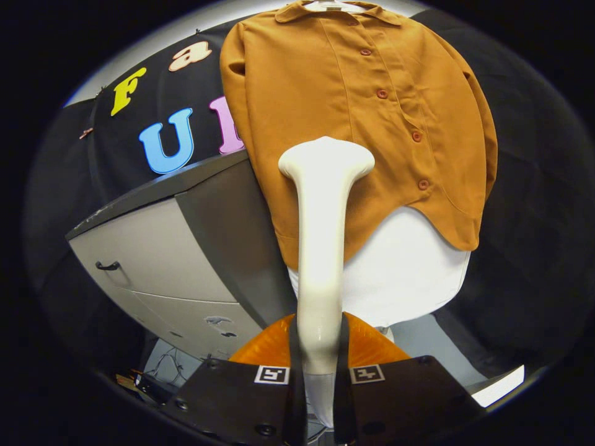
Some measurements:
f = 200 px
Relative to the camera, point x=272, y=140 sits at a depth of 267 millimetres.
The photo places point x=374, y=182 at a depth of 279 millimetres.
From where the picture was taken, the brown button-up shirt at x=353, y=117 is about 244 millimetres away.
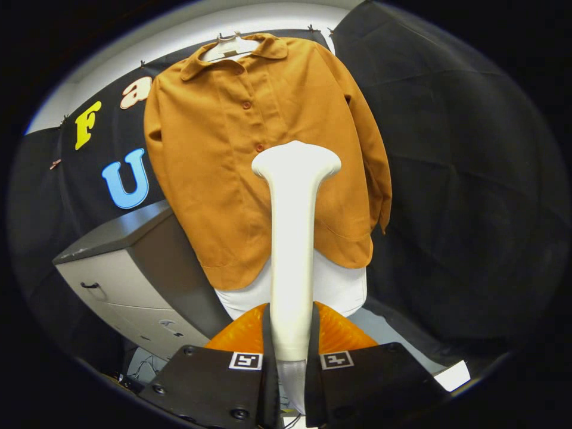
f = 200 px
Relative to the camera, the shirt at x=224, y=175 sits at a depth of 347 millimetres.
The photo places the garment steamer at x=292, y=238 at a depth of 129 millimetres.
From where the picture was taken, point x=428, y=155 is about 540 millimetres away.
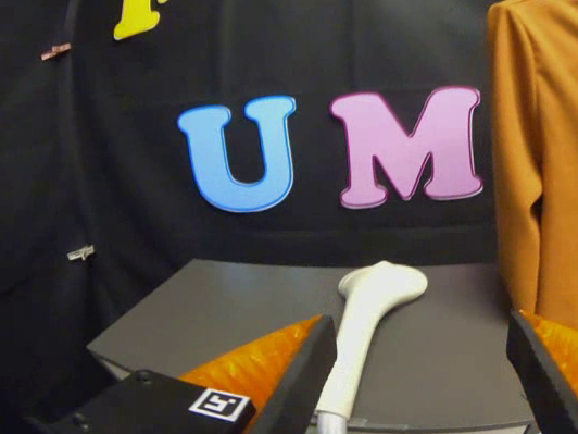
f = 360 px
Relative to the camera, point x=502, y=391 sits at a depth of 258 millimetres.
The photo places the grey worktop at x=208, y=307 at a depth of 517 millimetres.
From where the picture was taken, point x=514, y=211 is about 291 millimetres away.
